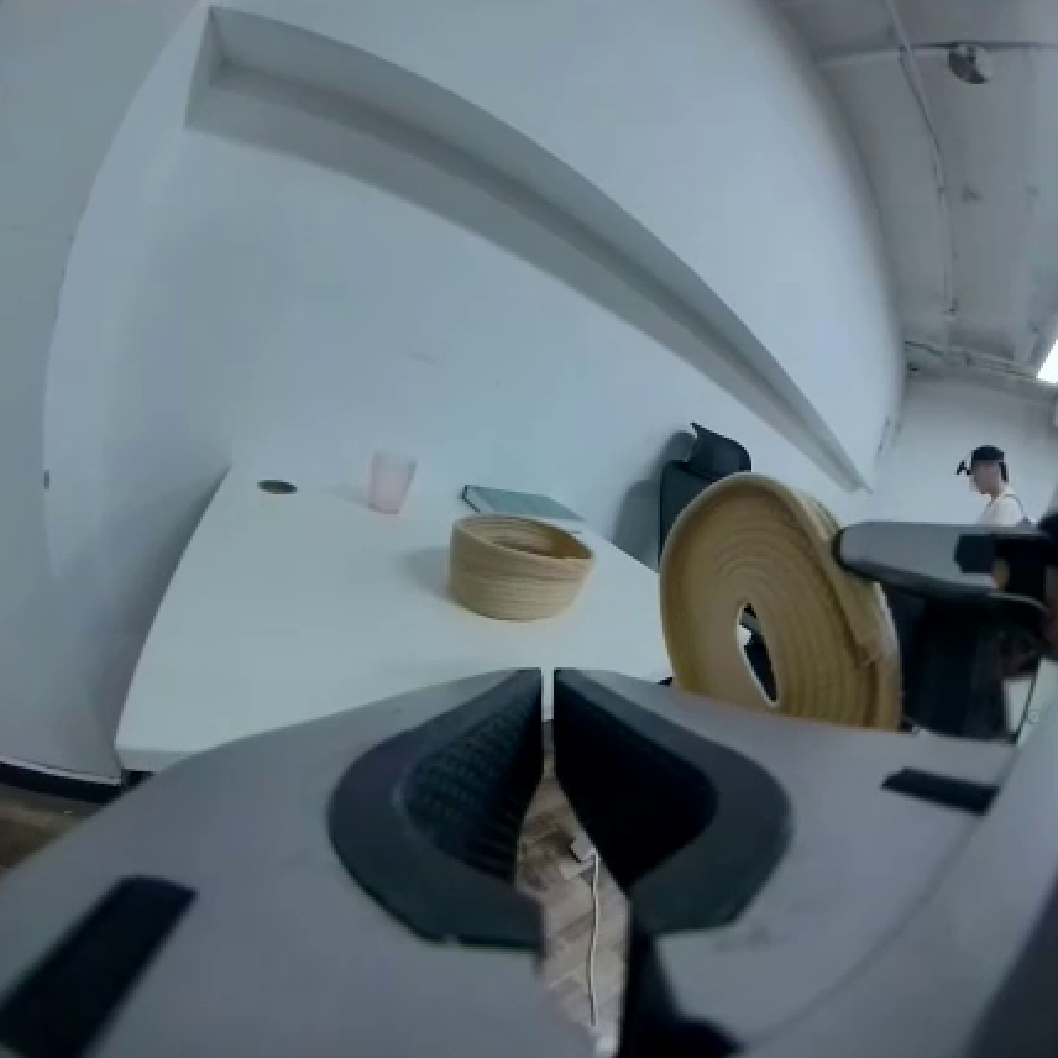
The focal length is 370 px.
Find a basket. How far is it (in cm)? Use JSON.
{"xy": [512, 569], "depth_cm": 42.5}
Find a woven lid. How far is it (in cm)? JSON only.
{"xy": [752, 542], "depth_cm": 21.9}
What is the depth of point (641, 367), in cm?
108.2
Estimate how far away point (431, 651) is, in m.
0.336
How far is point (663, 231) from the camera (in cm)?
77.2
